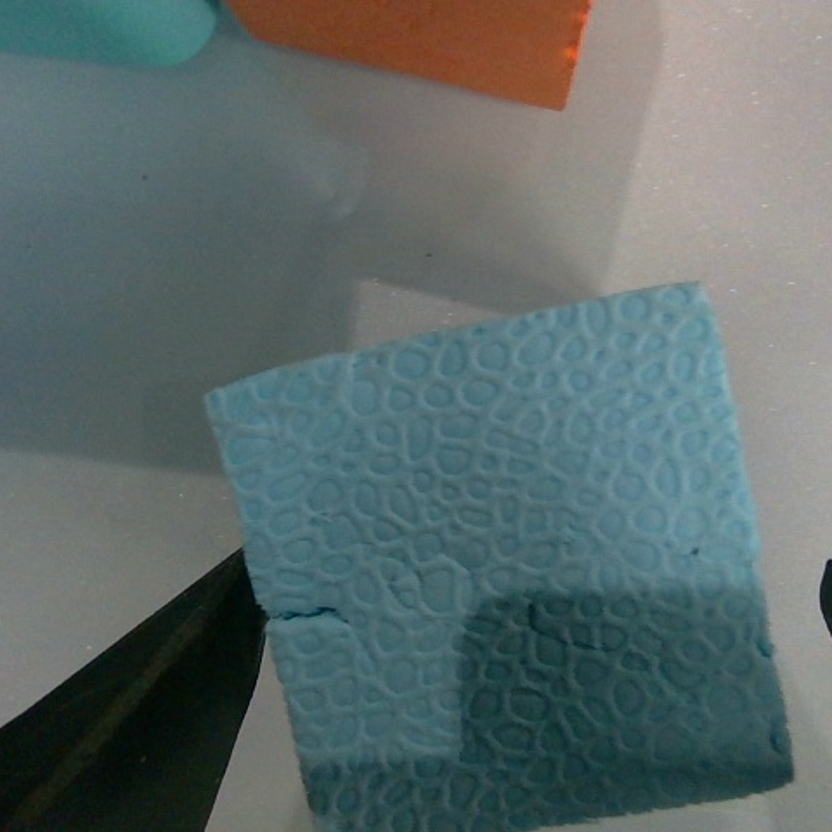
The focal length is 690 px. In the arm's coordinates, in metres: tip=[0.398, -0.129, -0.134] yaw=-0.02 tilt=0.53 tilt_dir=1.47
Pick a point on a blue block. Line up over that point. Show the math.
Blue block: pixel (489, 557)
Going straight down, the gripper lands at: (539, 571)
Error right in the picture ≈ -0.009 m
Error up in the picture ≈ 0.006 m
Picture right, in the arm's axes = (cos(yaw), sin(yaw)) = (cos(-0.02), sin(-0.02)) = (1.000, -0.020)
Picture up, in the arm's axes = (-sin(yaw), cos(yaw)) = (0.020, 1.000)
Move = error right × picture right + error up × picture up = -0.009 × (1.000, -0.020) + 0.006 × (0.020, 1.000) = (-0.009, 0.006) m
New position = tip + move = (0.398, -0.129) + (-0.009, 0.006) = (0.389, -0.123) m
Length of the move = √((-0.009)² + 0.006²) = 0.011 m
Already lined up (within 0.02 m)? 0.011 < 0.02, so yes
